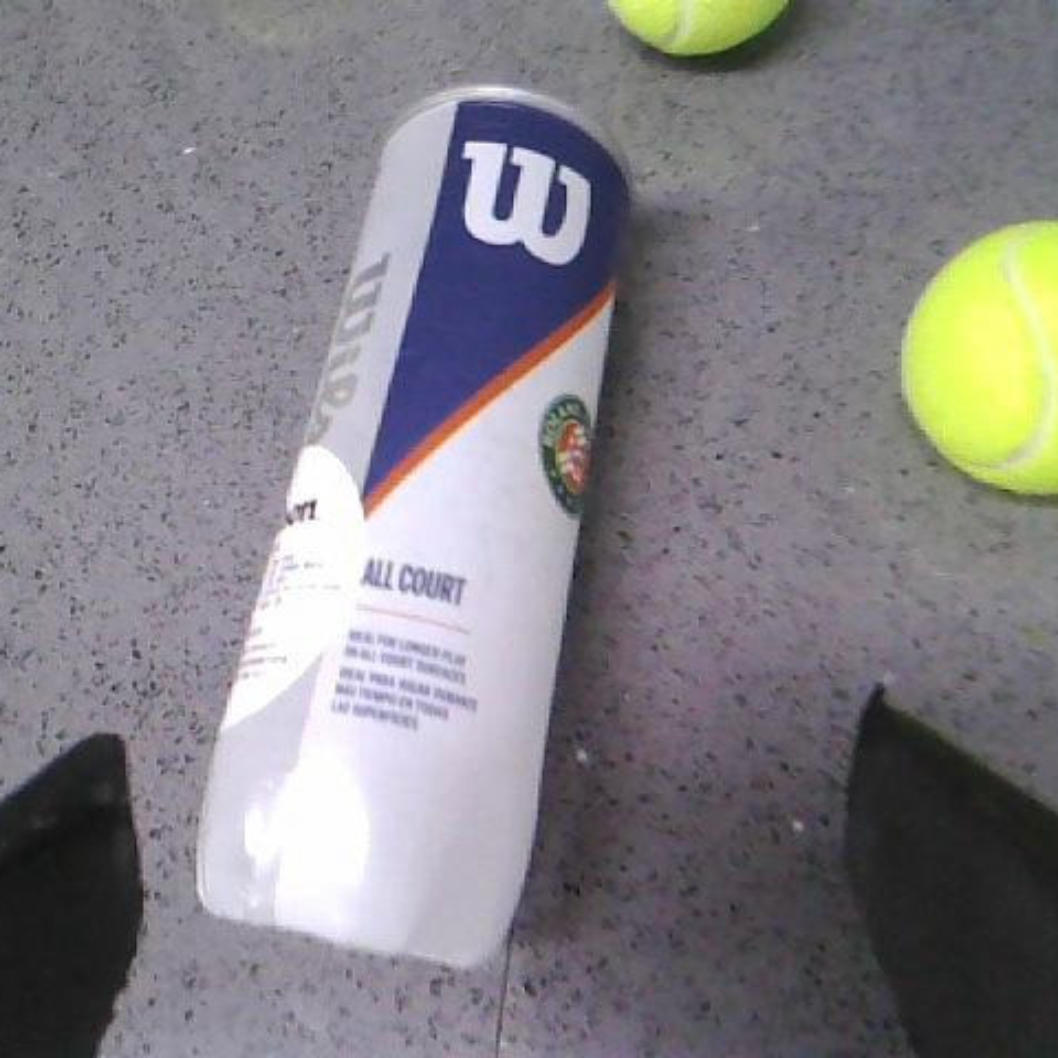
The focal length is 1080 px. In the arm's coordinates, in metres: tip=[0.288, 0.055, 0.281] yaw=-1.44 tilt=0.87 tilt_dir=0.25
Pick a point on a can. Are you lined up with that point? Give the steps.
Can: at (369, 821)
Spot straight below the gripper: (598, 967)
Gap right in the image ≈ -0.041 m
Gap up in the image ≈ 0.020 m
Image right, in the arm's axes = (cos(yaw), sin(yaw)) = (cos(-1.44), sin(-1.44)) = (0.130, -0.991)
Image up, in the arm's axes = (-sin(yaw), cos(yaw)) = (0.991, 0.130)
Move = gap right × image right + gap up × image up = -0.041 × (0.130, -0.991) + 0.020 × (0.991, 0.130) = (0.014, 0.043) m
Target = tip + move = (0.288, 0.055) + (0.014, 0.043) = (0.302, 0.098) m
Length of the move = √(0.014² + 0.043²) = 0.045 m
Lined up (within 0.02 m)? 0.045 ≥ 0.02, so no
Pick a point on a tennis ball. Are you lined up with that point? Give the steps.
Tennis ball: at (1043, 340)
Spot straight below the gripper: (598, 967)
Gap right in the image ≈ 0.112 m
Gap up in the image ≈ 0.121 m
Image right, in the arm's axes = (cos(yaw), sin(yaw)) = (cos(-1.44), sin(-1.44)) = (0.130, -0.991)
Image up, in the arm's axes = (-sin(yaw), cos(yaw)) = (0.991, 0.130)
Move = gap right × image right + gap up × image up = 0.112 × (0.130, -0.991) + 0.121 × (0.991, 0.130) = (0.134, -0.095) m
Target = tip + move = (0.288, 0.055) + (0.134, -0.095) = (0.422, -0.040) m
Length of the move = √(0.134² + (-0.095)²) = 0.164 m
Lined up (within 0.02 m)? 0.164 ≥ 0.02, so no
